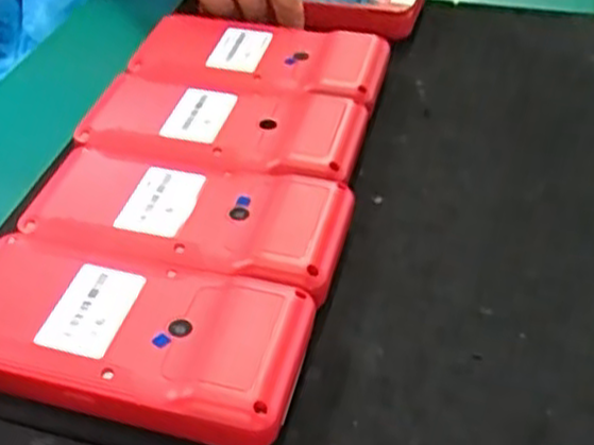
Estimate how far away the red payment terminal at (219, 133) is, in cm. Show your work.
Edges: (89, 113), (362, 142)
Real size ~ 12.1 cm
Size in the image = sqrt((362 - 89)**2 + (142 - 113)**2) = 275 px
Focal length ~ 790 px
Distance from the camera = focal length * real size / size in the image = 790 * 12.1 / 275 = 34.8 cm
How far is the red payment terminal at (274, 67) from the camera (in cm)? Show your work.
Edges: (143, 41), (385, 76)
Real size ~ 11.9 cm
Size in the image = sqrt((385 - 143)**2 + (76 - 41)**2) = 245 px
Distance from the camera = focal length * real size / size in the image = 790 * 11.9 / 245 = 38.4 cm
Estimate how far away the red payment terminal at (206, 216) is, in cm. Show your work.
Edges: (48, 179), (341, 248)
Real size ~ 11.7 cm
Size in the image = sqrt((341 - 48)**2 + (248 - 179)**2) = 301 px
Distance from the camera = focal length * real size / size in the image = 790 * 11.7 / 301 = 30.7 cm
